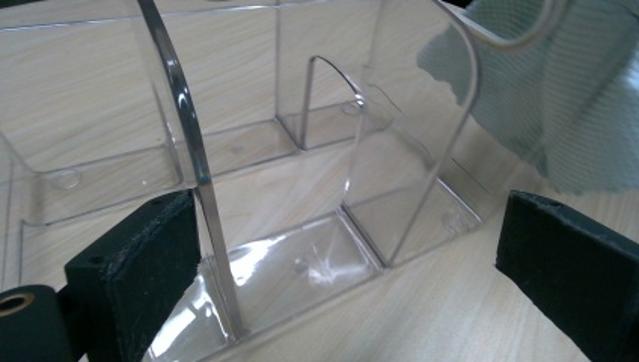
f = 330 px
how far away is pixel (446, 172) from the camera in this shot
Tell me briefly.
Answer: The distance from the camera to pixel (446, 172) is 24 cm.
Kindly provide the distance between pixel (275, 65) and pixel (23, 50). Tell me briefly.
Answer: The estimated distance from pixel (23, 50) to pixel (275, 65) is 22 cm.
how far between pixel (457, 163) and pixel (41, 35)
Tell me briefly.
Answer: The segment joining pixel (457, 163) and pixel (41, 35) has a length of 39 cm.
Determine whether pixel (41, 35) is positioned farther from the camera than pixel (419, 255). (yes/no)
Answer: yes
